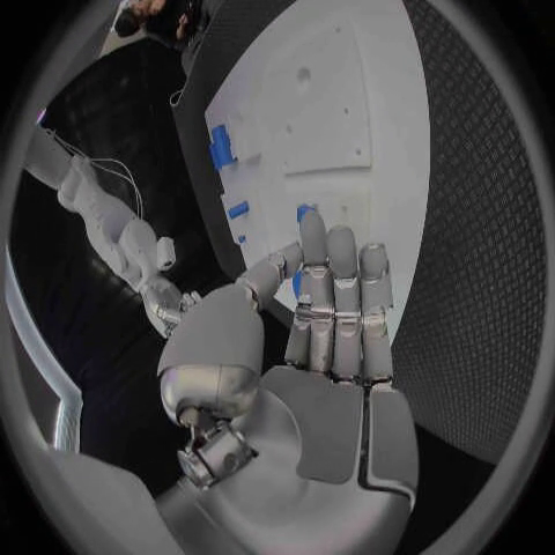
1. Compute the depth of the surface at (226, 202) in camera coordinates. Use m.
roughly 0.339m
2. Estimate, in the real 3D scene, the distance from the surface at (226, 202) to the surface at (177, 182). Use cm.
roughly 41.1cm
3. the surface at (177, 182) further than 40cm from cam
yes
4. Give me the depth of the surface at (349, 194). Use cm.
roughly 13.4cm
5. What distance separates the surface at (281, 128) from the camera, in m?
roughly 0.150m
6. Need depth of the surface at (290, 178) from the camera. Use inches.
roughly 7.1in
